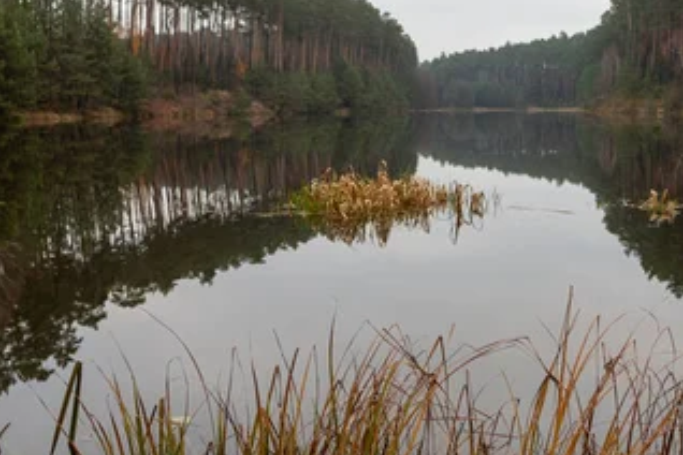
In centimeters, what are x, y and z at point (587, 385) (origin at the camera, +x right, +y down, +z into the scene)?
(170, 109, 552)

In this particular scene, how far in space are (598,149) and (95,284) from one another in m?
29.2

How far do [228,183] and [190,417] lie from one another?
16507 mm

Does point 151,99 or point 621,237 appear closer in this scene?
point 621,237

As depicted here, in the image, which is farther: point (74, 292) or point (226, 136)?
point (226, 136)

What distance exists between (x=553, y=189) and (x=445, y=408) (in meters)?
17.0

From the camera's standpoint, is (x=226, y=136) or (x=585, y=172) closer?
(x=585, y=172)

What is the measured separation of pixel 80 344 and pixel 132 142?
30206mm

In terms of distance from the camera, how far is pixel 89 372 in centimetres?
612

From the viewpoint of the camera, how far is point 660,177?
21.3 m

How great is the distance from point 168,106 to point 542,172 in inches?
1713

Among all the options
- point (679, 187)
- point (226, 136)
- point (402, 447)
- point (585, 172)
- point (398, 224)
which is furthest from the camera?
point (226, 136)

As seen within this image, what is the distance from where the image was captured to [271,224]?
1415 centimetres

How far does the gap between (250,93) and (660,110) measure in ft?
118

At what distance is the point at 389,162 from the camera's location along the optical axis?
29.2 meters

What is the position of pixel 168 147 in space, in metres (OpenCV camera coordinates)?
(-7.18, -3.35, 34.86)

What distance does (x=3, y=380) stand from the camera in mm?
5940

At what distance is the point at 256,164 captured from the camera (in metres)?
27.3

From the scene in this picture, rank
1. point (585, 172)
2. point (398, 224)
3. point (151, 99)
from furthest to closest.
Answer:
point (151, 99) > point (585, 172) > point (398, 224)

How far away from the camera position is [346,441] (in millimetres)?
3487

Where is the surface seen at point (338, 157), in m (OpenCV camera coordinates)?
(-0.09, -2.55, 30.18)

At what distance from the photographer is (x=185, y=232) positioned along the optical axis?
13338 mm

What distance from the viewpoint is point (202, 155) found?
30.5 m
